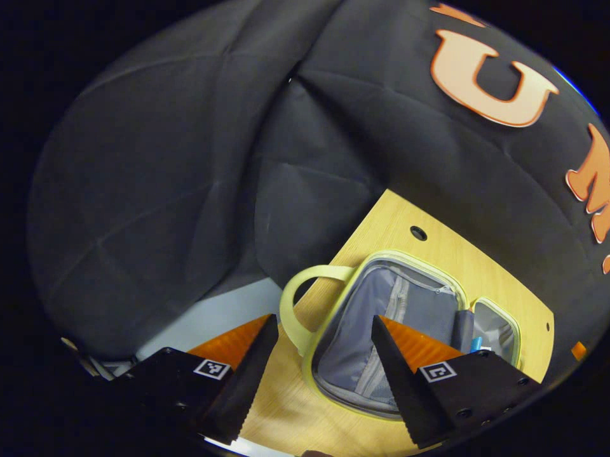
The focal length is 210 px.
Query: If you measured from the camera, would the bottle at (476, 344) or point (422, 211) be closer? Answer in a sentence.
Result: Between the bottle at (476, 344) and point (422, 211), the one that comes first in depth is the bottle at (476, 344).
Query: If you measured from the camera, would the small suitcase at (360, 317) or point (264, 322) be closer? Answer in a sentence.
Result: Between the small suitcase at (360, 317) and point (264, 322), the one that comes first in depth is point (264, 322).
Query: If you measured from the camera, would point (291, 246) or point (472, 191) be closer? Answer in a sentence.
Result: Between point (291, 246) and point (472, 191), the one that comes first in depth is point (472, 191).
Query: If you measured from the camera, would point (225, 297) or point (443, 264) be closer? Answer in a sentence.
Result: Between point (225, 297) and point (443, 264), the one that comes first in depth is point (443, 264).
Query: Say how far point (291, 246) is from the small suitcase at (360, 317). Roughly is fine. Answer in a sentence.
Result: From point (291, 246) to the small suitcase at (360, 317) it is 519 mm.
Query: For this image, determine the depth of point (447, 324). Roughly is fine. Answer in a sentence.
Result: Point (447, 324) has a depth from the camera of 234 mm.
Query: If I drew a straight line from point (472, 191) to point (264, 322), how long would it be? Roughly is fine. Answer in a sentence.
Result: A straight line from point (472, 191) to point (264, 322) would be 562 mm long.
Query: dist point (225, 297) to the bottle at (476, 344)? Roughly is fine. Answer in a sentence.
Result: A string stretched from point (225, 297) to the bottle at (476, 344) would measure 991 mm.
